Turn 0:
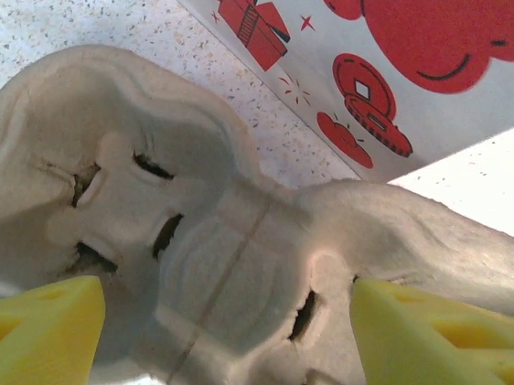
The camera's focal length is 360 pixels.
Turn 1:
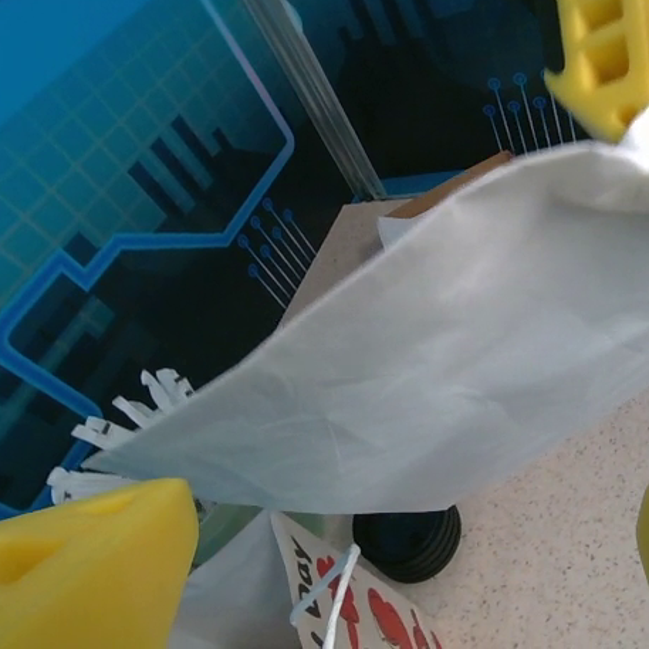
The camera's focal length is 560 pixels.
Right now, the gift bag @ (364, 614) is twenty-seven centimetres from the gripper tips.
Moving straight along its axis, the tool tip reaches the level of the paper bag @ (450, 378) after five centimetres.
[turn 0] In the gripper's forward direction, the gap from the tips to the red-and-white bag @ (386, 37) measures five centimetres.
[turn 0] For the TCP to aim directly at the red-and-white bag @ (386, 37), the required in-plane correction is five centimetres to the right and six centimetres up.
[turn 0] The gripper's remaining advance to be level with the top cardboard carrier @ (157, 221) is six centimetres.
